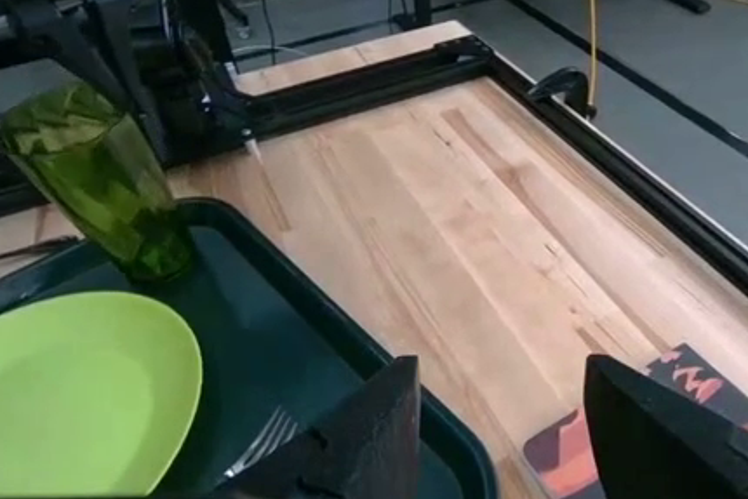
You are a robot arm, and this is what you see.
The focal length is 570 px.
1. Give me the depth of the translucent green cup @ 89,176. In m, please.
About 0.389 metres
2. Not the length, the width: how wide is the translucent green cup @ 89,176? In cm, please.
About 8.1 centimetres
